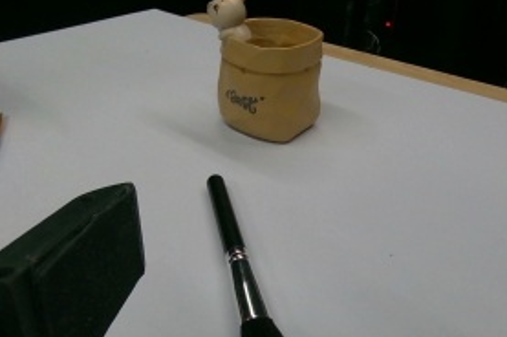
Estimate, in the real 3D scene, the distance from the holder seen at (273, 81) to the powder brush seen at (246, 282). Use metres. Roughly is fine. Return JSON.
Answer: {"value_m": 0.15}
